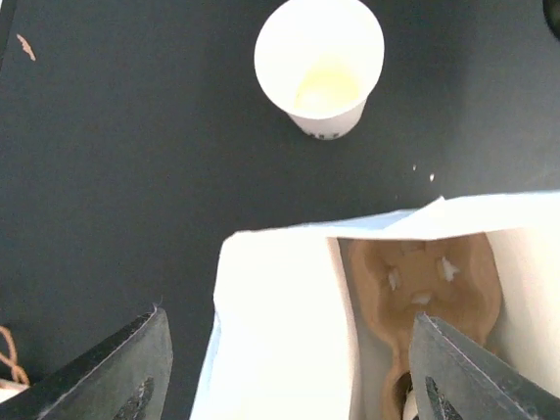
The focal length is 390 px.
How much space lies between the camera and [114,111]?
403 millimetres

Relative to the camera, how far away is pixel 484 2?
0.34 meters

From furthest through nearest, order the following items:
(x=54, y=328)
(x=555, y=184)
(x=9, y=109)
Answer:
(x=9, y=109) > (x=54, y=328) > (x=555, y=184)

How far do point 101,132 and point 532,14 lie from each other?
43.2 centimetres

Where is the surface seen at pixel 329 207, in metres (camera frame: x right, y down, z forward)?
(0.046, -0.003, 0.355)

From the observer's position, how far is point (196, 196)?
0.38 m

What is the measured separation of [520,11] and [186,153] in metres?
0.34

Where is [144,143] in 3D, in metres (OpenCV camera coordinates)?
(-0.138, -0.068, 0.394)

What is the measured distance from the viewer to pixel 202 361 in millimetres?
365

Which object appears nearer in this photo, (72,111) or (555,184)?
(555,184)

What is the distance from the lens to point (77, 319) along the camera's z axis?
15.42 inches

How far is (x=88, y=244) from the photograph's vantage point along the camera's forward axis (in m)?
0.40

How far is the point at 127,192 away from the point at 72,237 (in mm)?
76

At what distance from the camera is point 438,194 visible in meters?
0.34

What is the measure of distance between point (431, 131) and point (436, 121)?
0.01 metres

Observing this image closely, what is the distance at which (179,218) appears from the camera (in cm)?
38.1

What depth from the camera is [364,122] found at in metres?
0.36

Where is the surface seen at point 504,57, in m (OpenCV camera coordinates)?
(0.203, -0.138, 0.337)

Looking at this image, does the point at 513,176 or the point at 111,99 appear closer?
the point at 513,176

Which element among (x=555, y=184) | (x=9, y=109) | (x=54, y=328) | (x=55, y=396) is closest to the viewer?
(x=55, y=396)

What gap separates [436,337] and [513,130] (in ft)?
1.05

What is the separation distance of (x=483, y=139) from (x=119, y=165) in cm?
35.1

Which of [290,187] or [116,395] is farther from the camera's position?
[290,187]
